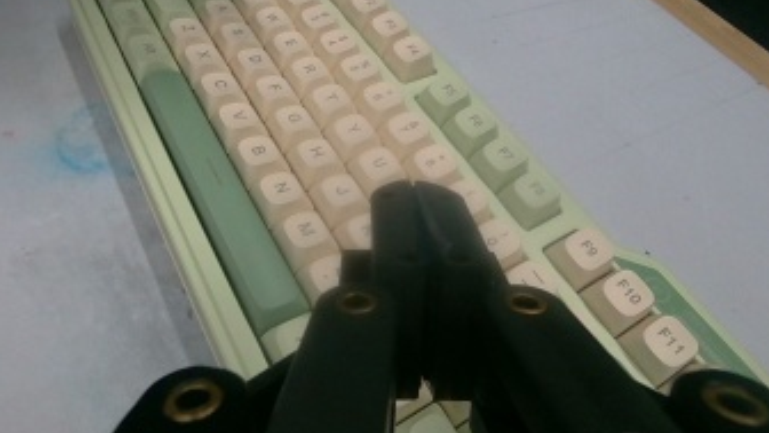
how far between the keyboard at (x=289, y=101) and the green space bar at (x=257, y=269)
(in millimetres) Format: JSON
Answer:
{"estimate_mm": 76}
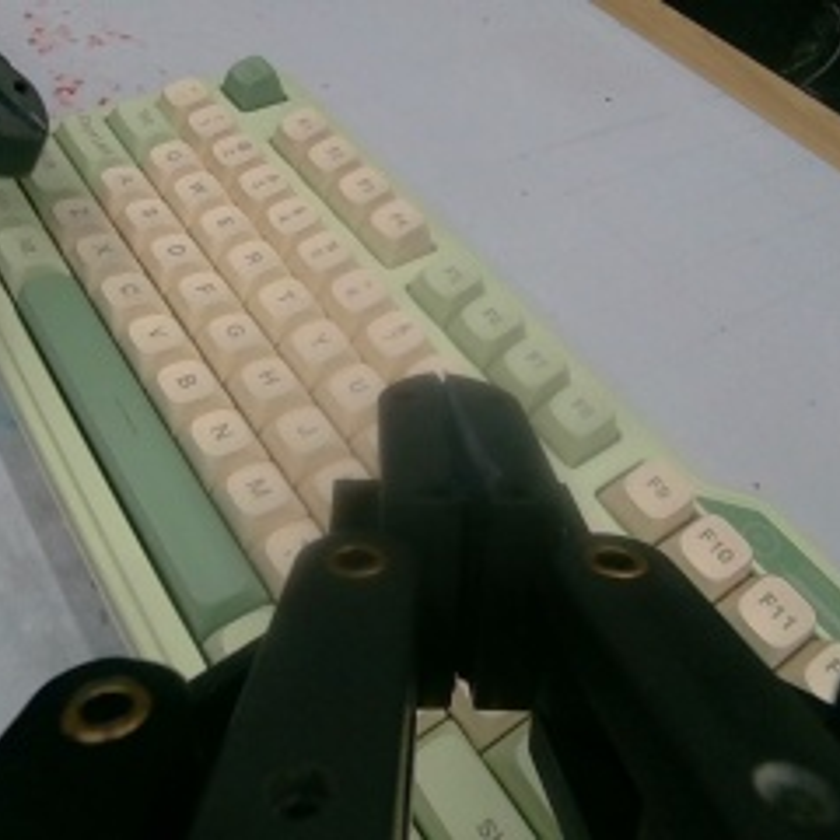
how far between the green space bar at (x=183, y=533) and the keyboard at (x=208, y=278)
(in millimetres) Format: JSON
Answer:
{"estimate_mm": 83}
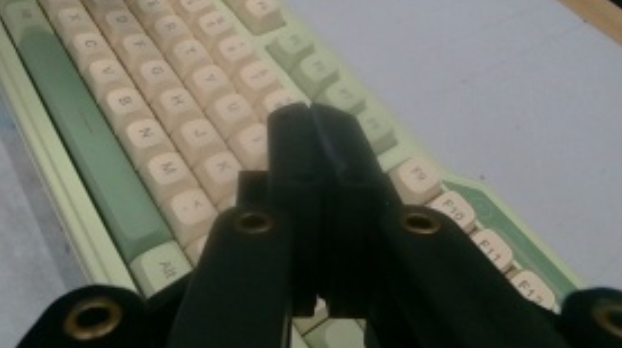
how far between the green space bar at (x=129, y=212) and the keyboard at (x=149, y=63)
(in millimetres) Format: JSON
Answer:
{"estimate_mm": 72}
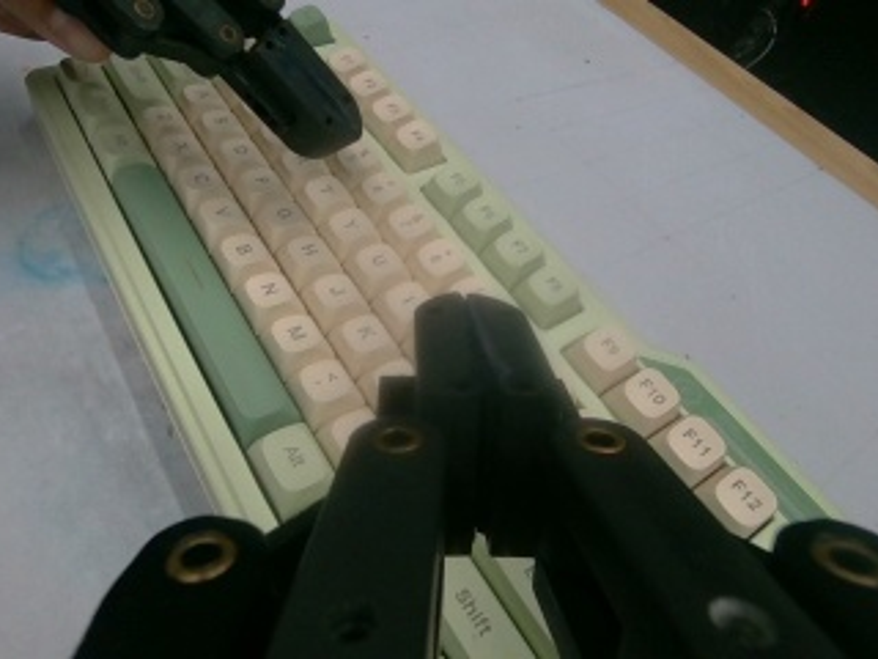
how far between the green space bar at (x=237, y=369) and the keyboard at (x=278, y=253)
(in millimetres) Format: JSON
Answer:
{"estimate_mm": 49}
